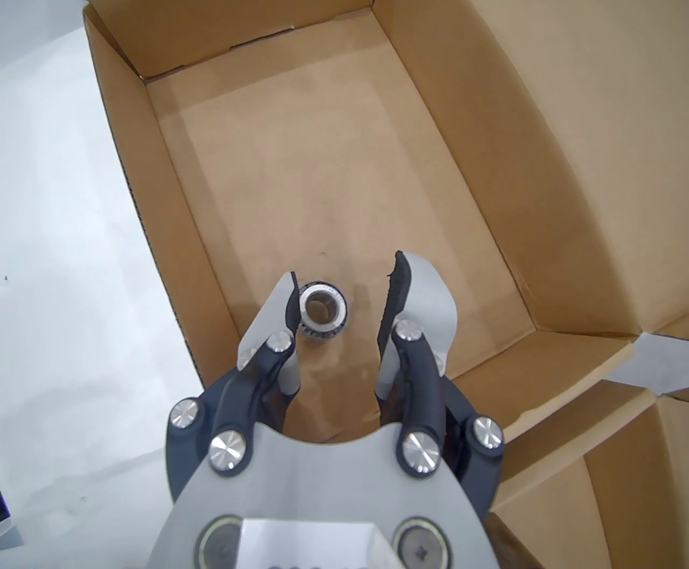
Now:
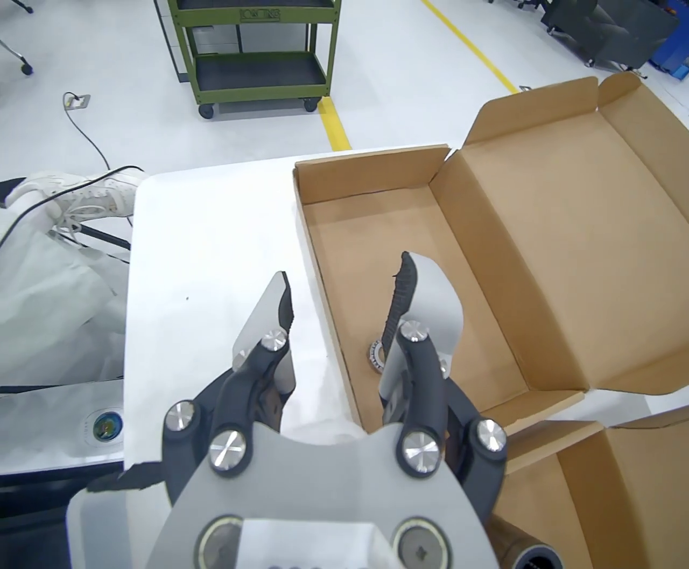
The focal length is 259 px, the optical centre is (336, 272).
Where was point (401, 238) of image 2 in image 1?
[330, 110]
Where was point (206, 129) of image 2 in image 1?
hidden
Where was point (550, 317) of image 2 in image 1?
[585, 219]
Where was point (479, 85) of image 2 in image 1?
out of view
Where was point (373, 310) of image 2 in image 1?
[287, 242]
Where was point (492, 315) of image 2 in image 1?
[484, 223]
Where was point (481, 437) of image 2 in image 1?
on the gripper
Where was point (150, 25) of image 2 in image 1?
out of view
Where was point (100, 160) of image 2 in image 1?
[0, 103]
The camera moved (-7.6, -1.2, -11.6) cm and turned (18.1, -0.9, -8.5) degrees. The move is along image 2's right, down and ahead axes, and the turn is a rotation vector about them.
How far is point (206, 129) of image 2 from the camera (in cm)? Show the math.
In image 1: hidden, so can't triangulate
Depth ~ 119.6 cm
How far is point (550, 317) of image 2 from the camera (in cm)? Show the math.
In image 1: (585, 219)
Lens distortion: too large to triangulate
Depth ~ 24.6 cm
